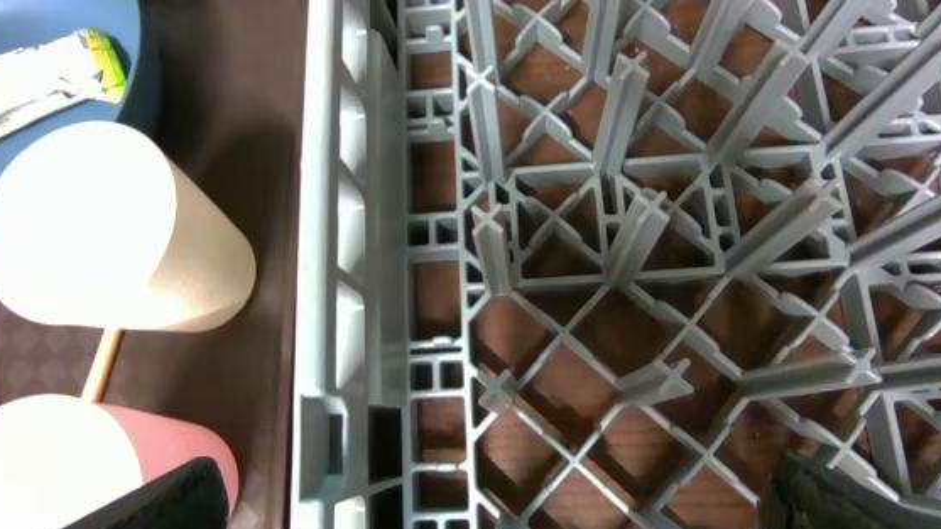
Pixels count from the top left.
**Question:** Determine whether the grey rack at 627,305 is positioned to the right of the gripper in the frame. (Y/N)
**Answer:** Y

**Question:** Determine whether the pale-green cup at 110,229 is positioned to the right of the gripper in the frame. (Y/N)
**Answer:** N

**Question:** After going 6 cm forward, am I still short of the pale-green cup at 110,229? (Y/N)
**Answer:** Y

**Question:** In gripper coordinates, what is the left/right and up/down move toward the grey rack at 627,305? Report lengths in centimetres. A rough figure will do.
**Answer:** Right 7 cm; down 4 cm

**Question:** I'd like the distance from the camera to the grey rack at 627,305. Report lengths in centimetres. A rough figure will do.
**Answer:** 26 cm

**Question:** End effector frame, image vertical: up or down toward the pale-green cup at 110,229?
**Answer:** Up

